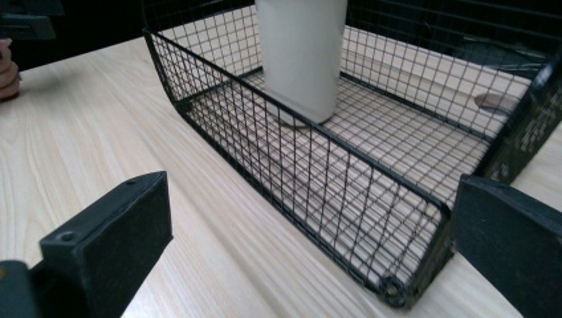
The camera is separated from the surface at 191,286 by 8 inches.
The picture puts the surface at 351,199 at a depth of 9 inches.
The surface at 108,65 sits 19 inches from the camera.
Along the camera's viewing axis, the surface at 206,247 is 9 inches out.
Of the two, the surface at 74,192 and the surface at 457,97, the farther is the surface at 457,97.
